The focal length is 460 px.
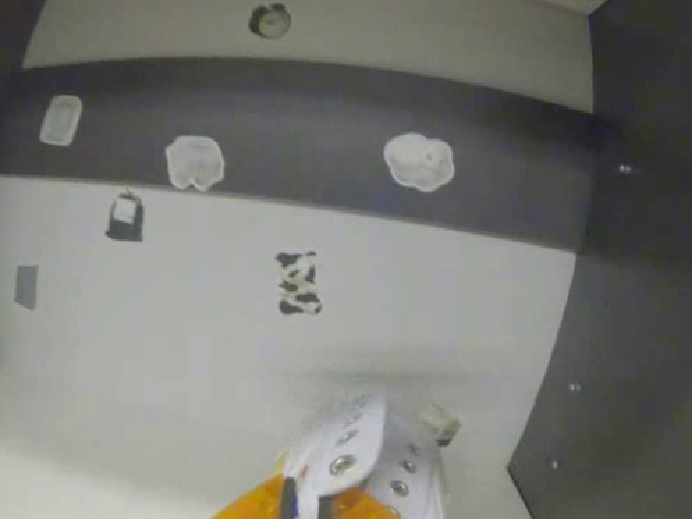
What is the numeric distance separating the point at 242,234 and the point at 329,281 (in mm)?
36

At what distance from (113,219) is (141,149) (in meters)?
0.033

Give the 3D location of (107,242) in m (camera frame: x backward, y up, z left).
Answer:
(-0.158, 0.009, 0.093)

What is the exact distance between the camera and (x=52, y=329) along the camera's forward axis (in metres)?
0.163

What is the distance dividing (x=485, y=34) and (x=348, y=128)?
2.72 inches

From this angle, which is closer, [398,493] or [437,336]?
[398,493]

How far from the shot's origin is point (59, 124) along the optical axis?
0.152m

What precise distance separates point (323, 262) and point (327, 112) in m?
0.061

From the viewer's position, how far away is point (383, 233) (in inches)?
6.06

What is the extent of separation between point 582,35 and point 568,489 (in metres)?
0.188

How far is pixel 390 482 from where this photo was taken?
121mm

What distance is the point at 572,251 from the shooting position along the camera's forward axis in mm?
151

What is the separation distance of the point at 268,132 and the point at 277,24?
0.166 feet

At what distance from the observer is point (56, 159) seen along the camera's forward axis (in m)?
0.154

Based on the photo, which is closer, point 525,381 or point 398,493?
point 398,493

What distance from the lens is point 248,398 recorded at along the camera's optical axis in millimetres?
164

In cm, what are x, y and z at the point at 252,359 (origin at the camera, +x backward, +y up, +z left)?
(-16.2, -4.3, 3.5)

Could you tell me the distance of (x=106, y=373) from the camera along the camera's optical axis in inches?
6.47

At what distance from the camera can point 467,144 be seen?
148 mm

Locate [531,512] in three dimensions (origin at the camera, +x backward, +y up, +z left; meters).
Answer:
(-0.132, -0.105, -0.073)
